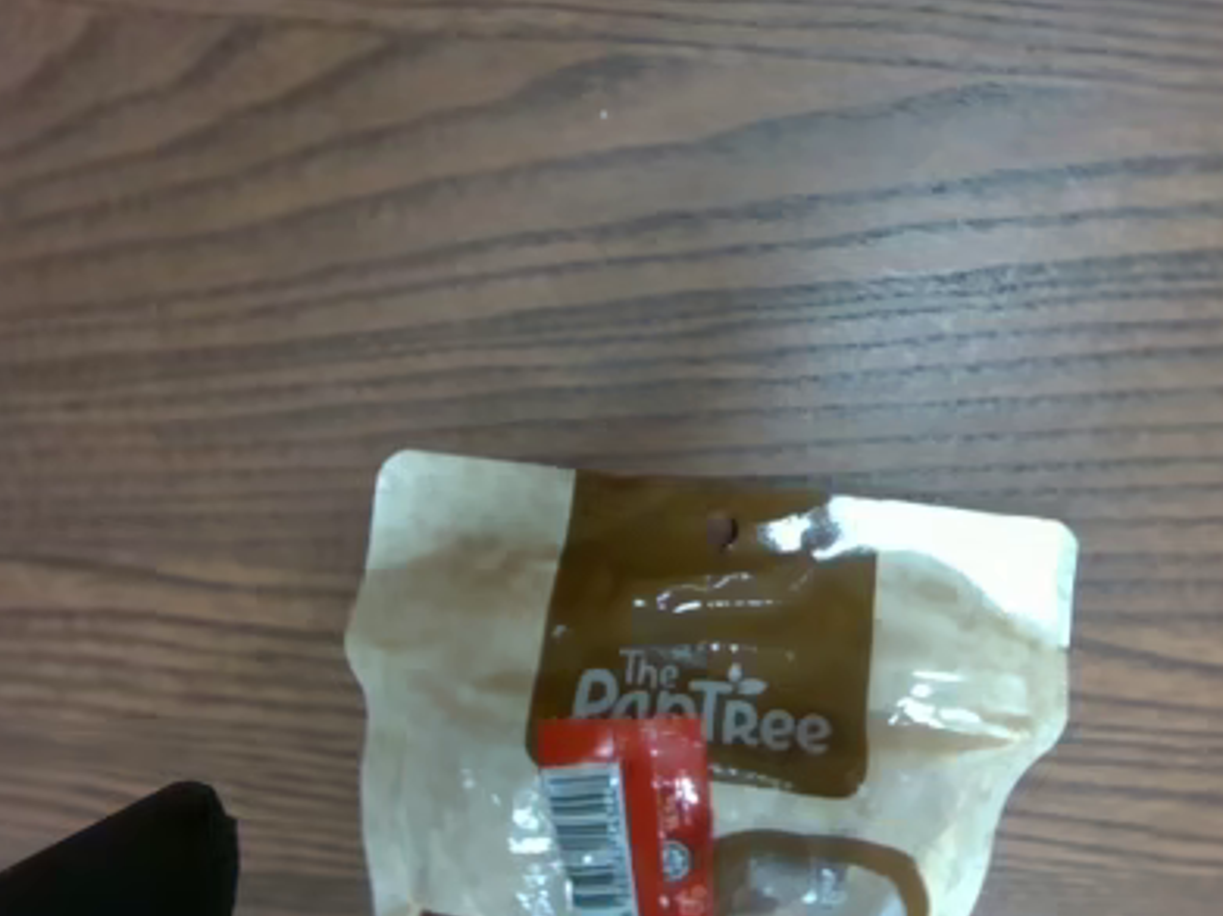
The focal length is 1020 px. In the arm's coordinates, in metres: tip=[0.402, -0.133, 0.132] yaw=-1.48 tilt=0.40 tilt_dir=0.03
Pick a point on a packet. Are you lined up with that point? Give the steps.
Packet: at (830, 623)
Spot straight below the gripper: (743, 605)
Error right in the picture ≈ 0.020 m
Error up in the picture ≈ -0.004 m
Picture right, in the arm's axes = (cos(yaw), sin(yaw)) = (cos(-1.48), sin(-1.48)) = (0.091, -0.996)
Picture up, in the arm's axes = (-sin(yaw), cos(yaw)) = (0.996, 0.091)
Move = error right * picture right + error up * picture up = 0.020 * (0.091, -0.996) + (-0.004) * (0.996, 0.091) = (-0.002, -0.020) m
New position = tip + move = (0.402, -0.133) + (-0.002, -0.020) = (0.400, -0.153) m
Distance to move = sqrt((-0.002)^2 + (-0.020)^2) = 0.02010 m
Lined up (within 0.02 m)? 0.02010 >= 0.02, so no
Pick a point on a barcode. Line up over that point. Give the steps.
Barcode: at (586, 795)
Spot straight below the gripper: (743, 605)
Error right in the picture ≈ -0.030 m
Error up in the picture ≈ -0.034 m
Picture right, in the arm's axes = (cos(yaw), sin(yaw)) = (cos(-1.48), sin(-1.48)) = (0.091, -0.996)
Picture up, in the arm's axes = (-sin(yaw), cos(yaw)) = (0.996, 0.091)
Move = error right * picture right + error up * picture up = -0.030 * (0.091, -0.996) + (-0.034) * (0.996, 0.091) = (-0.037, 0.027) m
New position = tip + move = (0.402, -0.133) + (-0.037, 0.027) = (0.365, -0.106) m
Distance to move = sqrt((-0.037)^2 + 0.027^2) = 0.046 m
Lined up to begin with (within 0.02 m)? 0.046 >= 0.02, so no
